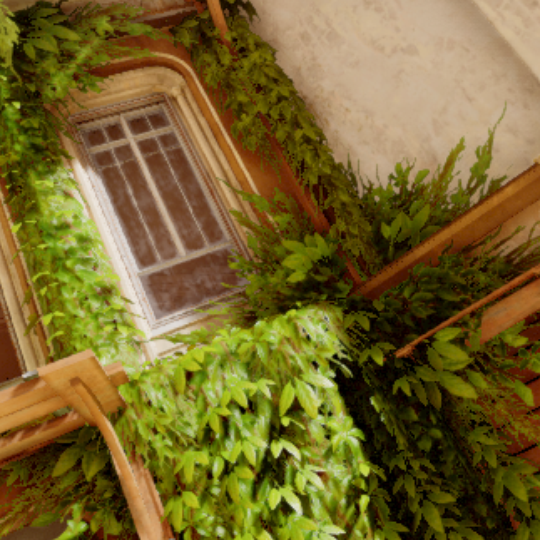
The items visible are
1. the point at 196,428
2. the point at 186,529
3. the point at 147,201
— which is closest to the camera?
the point at 186,529

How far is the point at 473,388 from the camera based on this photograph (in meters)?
4.10

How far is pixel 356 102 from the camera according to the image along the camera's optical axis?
5313 mm

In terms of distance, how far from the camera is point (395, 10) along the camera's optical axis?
5248 millimetres

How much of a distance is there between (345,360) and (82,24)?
4.60 m

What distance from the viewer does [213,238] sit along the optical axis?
10.7m

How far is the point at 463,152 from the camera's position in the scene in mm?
4677

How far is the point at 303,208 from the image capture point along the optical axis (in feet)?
17.6

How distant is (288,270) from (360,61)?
2.22 m

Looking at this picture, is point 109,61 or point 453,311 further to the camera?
point 109,61

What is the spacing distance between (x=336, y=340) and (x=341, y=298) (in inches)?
19.7

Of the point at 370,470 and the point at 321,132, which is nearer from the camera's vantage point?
the point at 370,470

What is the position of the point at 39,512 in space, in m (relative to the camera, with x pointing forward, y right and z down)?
(3.81, -1.65, 1.76)

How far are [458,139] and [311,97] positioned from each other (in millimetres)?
1624

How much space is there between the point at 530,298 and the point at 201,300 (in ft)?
26.6

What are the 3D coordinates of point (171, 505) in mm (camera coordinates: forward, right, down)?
(3682, -687, 1670)

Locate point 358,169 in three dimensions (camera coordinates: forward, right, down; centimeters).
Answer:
(515, 86, -93)

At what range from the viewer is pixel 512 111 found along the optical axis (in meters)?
4.52

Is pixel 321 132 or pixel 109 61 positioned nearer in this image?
pixel 321 132

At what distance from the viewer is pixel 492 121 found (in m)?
4.59

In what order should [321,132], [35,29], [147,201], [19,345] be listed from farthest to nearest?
[147,201]
[35,29]
[321,132]
[19,345]

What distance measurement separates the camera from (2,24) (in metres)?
5.57

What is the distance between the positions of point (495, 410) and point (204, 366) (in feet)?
7.54
